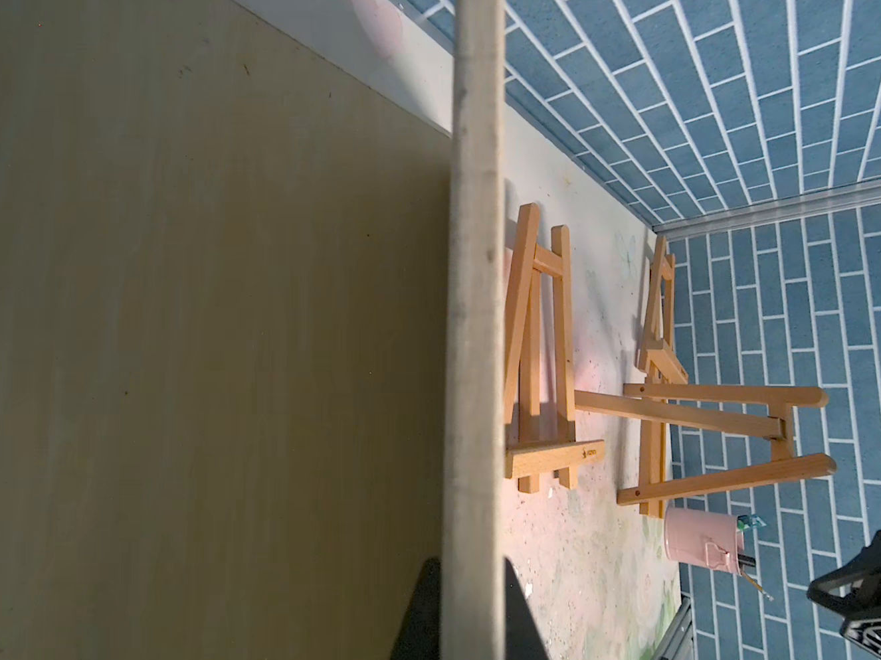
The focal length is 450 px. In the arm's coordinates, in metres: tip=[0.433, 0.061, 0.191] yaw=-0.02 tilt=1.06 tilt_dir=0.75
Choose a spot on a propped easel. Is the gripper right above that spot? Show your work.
Propped easel: pixel (535, 457)
Going straight down, the gripper lands at: (162, 479)
Offset right in the image ≈ 0.274 m
Offset up in the image ≈ -0.016 m, ignoring height (the point only appears above the landing spot because of the viewpoint)
Image right, in the arm's axes = (cos(yaw), sin(yaw)) = (cos(-0.02), sin(-0.02)) = (1.000, -0.020)
Image up, in the arm's axes = (-sin(yaw), cos(yaw)) = (0.020, 1.000)
Move = offset right × image right + offset up × image up = 0.274 × (1.000, -0.020) + (-0.016) × (0.020, 1.000) = (0.274, -0.021) m
New position = tip + move = (0.433, 0.061) + (0.274, -0.021) = (0.707, 0.040) m
Length of the move = √(0.274² + (-0.021)²) = 0.275 m
Lined up (within 0.02 m)? 0.275 ≥ 0.02, so no
